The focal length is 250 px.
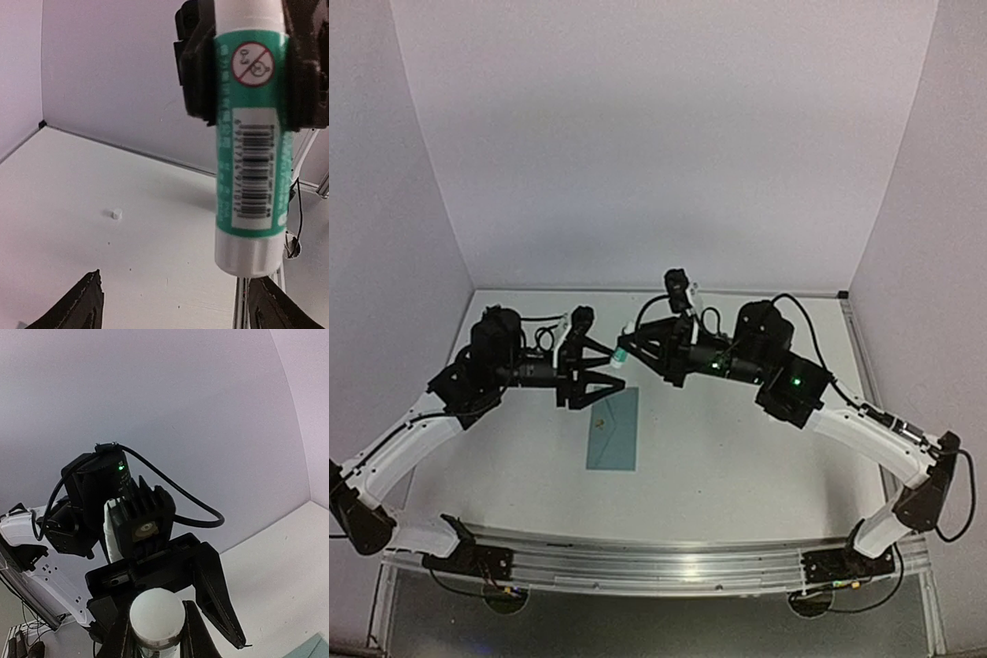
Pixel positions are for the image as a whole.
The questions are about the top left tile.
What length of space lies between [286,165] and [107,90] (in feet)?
2.50

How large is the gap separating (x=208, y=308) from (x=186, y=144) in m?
0.50

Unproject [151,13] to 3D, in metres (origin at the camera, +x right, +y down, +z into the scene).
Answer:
(-0.039, -0.401, 0.587)

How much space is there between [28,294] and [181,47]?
1.612 feet

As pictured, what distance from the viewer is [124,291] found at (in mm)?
447

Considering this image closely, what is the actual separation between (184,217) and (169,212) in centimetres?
3.9

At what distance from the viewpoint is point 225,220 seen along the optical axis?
0.06 meters

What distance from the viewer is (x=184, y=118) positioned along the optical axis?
748mm

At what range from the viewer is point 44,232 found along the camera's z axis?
514mm

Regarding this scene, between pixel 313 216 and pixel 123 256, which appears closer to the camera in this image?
pixel 123 256

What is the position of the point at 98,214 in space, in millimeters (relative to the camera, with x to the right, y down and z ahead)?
(-158, 120, 588)

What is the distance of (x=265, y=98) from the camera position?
2.06 inches

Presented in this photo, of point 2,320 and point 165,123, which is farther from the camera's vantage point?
point 165,123

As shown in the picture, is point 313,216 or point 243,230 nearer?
point 243,230

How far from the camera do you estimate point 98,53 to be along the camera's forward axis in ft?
2.24

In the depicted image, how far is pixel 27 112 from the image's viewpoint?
29.70 inches

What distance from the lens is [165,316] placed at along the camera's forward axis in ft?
1.37
